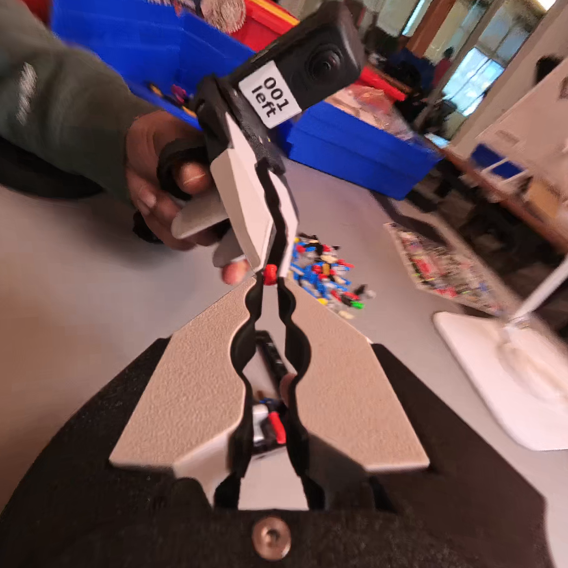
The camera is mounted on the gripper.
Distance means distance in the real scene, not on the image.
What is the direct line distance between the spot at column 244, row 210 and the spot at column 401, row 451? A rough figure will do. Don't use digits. Twelve centimetres
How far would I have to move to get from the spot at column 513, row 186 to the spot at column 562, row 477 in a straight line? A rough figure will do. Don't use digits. One hundred ninety-eight centimetres
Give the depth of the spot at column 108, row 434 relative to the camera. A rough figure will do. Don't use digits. Seven centimetres
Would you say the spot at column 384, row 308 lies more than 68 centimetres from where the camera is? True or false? False
